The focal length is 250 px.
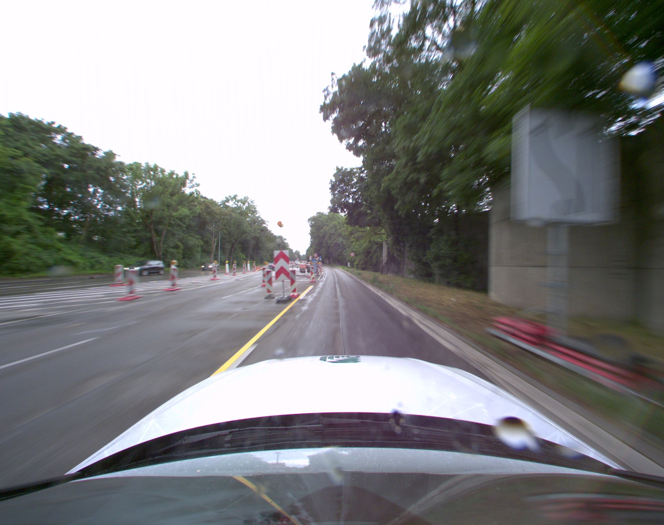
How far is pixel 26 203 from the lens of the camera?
65.7 ft

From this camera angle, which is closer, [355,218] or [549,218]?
[549,218]

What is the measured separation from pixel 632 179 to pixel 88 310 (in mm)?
15432

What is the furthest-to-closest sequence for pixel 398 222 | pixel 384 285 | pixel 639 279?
pixel 398 222 > pixel 384 285 > pixel 639 279

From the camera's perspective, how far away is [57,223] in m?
27.4

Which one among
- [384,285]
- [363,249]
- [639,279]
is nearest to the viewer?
[639,279]

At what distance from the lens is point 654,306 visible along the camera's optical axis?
4.85 metres

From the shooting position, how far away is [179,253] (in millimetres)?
39333

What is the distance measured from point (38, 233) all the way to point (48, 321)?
76.6 ft

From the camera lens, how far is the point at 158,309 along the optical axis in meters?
8.20

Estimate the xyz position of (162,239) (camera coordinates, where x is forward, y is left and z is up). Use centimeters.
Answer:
(3375, 2363, 293)

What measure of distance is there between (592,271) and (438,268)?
714 cm

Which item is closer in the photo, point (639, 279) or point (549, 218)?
point (549, 218)

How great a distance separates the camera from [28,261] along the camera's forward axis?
1969 centimetres

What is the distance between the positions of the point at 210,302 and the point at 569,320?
36.1 ft

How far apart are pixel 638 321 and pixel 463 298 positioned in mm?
3999

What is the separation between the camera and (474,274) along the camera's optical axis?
12.6 metres

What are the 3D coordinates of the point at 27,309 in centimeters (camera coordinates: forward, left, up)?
(796, 992, -153)

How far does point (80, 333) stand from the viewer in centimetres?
550

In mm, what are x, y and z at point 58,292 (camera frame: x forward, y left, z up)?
(12142, 13604, -1495)

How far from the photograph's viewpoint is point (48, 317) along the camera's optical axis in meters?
7.14

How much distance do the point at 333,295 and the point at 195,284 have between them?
11.5 m
